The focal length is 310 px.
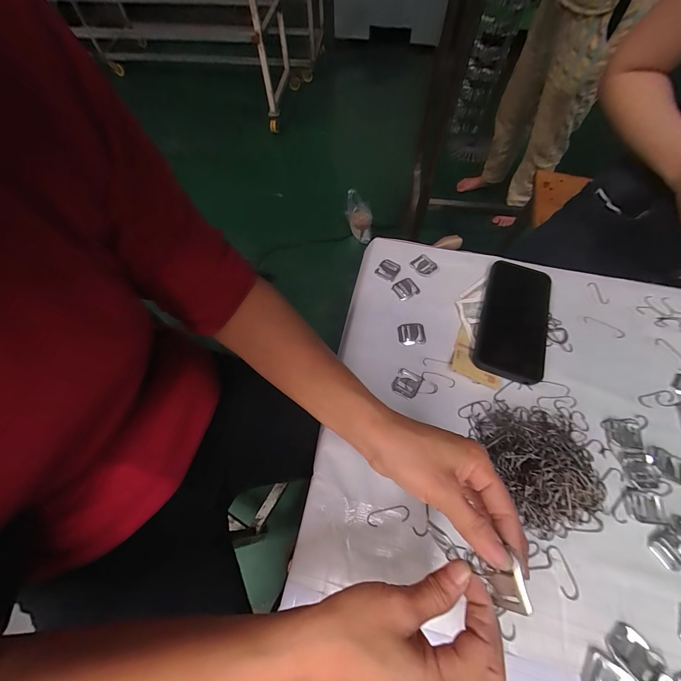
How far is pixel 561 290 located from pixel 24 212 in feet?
1.770

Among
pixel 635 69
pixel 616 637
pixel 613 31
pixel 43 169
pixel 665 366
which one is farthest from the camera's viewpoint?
pixel 613 31

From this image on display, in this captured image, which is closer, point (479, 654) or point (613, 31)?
point (479, 654)

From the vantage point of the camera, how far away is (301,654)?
0.167 m

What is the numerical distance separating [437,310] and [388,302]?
6.5cm

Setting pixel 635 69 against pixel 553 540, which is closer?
pixel 553 540

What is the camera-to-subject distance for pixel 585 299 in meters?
0.435

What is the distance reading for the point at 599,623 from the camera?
0.905ft

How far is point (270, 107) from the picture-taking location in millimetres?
1827

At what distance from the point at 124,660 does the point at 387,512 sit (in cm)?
22.0

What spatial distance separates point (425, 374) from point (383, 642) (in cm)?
25.9

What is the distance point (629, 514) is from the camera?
31.4 centimetres

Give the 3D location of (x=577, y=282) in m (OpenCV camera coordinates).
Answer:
(0.340, -0.083, 0.446)

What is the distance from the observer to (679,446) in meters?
0.345

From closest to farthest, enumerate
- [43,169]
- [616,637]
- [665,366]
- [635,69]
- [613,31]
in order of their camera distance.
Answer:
[43,169] < [616,637] < [665,366] < [635,69] < [613,31]

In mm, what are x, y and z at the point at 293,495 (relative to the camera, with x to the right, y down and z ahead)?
(-154, 501, 1005)

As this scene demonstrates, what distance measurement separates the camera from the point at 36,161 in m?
0.140

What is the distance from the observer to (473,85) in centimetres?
123.6

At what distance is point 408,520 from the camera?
0.313m

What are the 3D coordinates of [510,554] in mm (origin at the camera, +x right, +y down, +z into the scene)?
(106, 133, 193)

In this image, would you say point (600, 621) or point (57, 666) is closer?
point (57, 666)

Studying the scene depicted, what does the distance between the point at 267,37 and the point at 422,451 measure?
243.0cm

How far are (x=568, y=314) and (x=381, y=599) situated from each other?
416 millimetres
